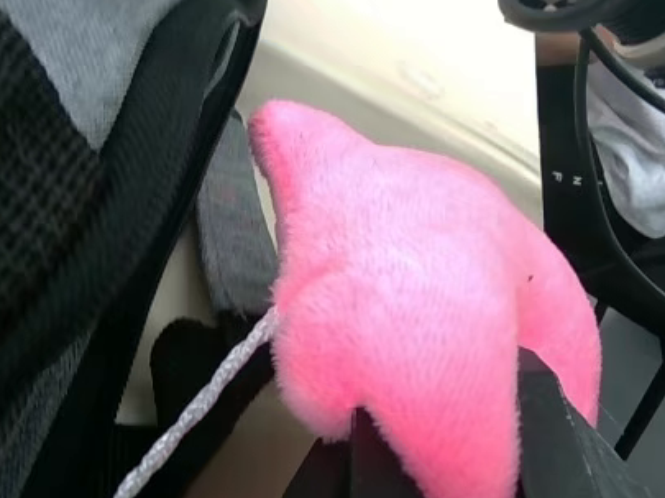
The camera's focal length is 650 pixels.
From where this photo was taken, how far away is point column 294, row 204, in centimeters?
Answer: 9.0cm
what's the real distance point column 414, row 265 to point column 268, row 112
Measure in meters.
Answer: 0.050m
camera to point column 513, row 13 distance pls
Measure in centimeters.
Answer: 20.4cm
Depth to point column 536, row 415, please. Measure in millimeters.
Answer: 63mm
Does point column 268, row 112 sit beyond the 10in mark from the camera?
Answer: nope
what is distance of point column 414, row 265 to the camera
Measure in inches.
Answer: 2.7in
